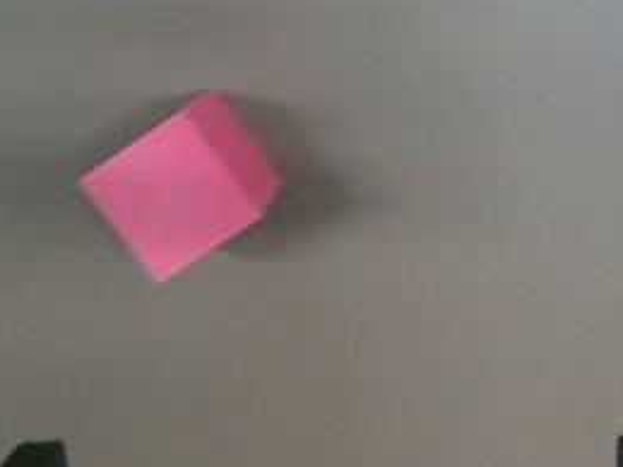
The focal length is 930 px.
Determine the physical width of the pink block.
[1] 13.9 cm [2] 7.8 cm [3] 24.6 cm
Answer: 2
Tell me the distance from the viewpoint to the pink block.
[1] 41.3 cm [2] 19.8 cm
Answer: 1
